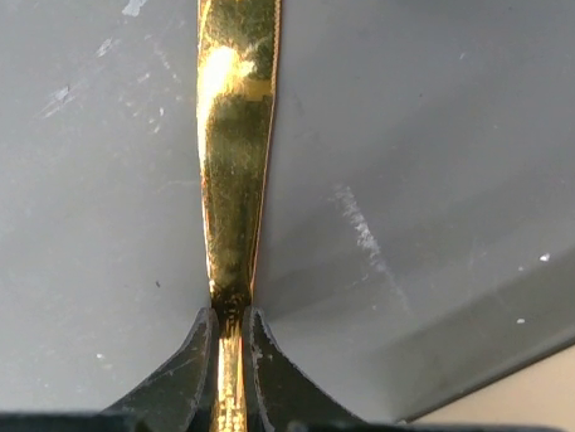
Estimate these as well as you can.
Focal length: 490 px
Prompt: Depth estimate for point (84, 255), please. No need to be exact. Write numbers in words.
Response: fourteen centimetres

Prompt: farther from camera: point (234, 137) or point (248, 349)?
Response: point (234, 137)

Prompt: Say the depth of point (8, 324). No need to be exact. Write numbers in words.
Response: fifteen centimetres

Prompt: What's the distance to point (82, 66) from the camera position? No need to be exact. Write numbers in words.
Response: twelve centimetres

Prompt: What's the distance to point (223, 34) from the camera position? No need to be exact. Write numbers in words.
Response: twelve centimetres

